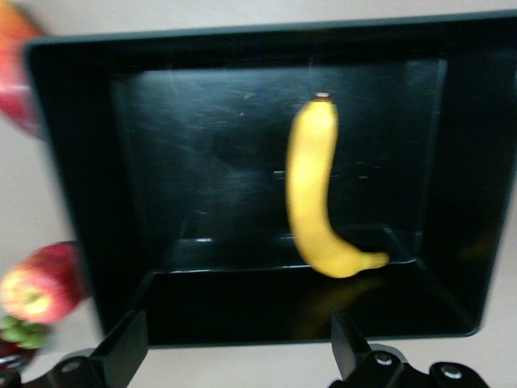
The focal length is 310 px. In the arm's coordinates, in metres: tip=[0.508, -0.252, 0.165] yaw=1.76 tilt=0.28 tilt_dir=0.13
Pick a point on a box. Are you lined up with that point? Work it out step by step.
Box: pixel (167, 124)
Where the gripper would land: (253, 198)
Error right in the image ≈ -0.080 m
Error up in the image ≈ 0.077 m
Image right, in the arm's axes = (cos(yaw), sin(yaw)) = (cos(1.76), sin(1.76)) = (-0.188, 0.982)
Image up, in the arm's axes = (-sin(yaw), cos(yaw)) = (-0.982, -0.188)
Move = error right × image right + error up × image up = -0.080 × (-0.188, 0.982) + 0.077 × (-0.982, -0.188) = (-0.061, -0.093) m
Goal = tip + move = (0.508, -0.252) + (-0.061, -0.093) = (0.447, -0.345) m
Length of the move = √((-0.061)² + (-0.093)²) = 0.111 m
Lined up (within 0.02 m)? 0.111 ≥ 0.02, so no
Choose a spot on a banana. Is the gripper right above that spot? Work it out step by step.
Banana: pixel (333, 256)
Where the gripper would land: (253, 198)
Error right in the image ≈ 0.079 m
Error up in the image ≈ -0.050 m
Image right, in the arm's axes = (cos(yaw), sin(yaw)) = (cos(1.76), sin(1.76)) = (-0.188, 0.982)
Image up, in the arm's axes = (-sin(yaw), cos(yaw)) = (-0.982, -0.188)
Move = error right × image right + error up × image up = 0.079 × (-0.188, 0.982) + (-0.050) × (-0.982, -0.188) = (0.034, 0.087) m
Goal = tip + move = (0.508, -0.252) + (0.034, 0.087) = (0.542, -0.165) m
Length of the move = √(0.034² + 0.087²) = 0.093 m
Lined up (within 0.02 m)? 0.093 ≥ 0.02, so no
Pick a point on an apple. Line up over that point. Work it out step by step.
Apple: pixel (42, 290)
Where the gripper would land: (253, 198)
Error right in the image ≈ -0.199 m
Error up in the image ≈ -0.065 m
Image right, in the arm's axes = (cos(yaw), sin(yaw)) = (cos(1.76), sin(1.76)) = (-0.188, 0.982)
Image up, in the arm's axes = (-sin(yaw), cos(yaw)) = (-0.982, -0.188)
Move = error right × image right + error up × image up = -0.199 × (-0.188, 0.982) + (-0.065) × (-0.982, -0.188) = (0.101, -0.183) m
Goal = tip + move = (0.508, -0.252) + (0.101, -0.183) = (0.609, -0.435) m
Length of the move = √(0.101² + (-0.183)²) = 0.209 m
Lined up to begin with (within 0.02 m)? 0.209 ≥ 0.02, so no
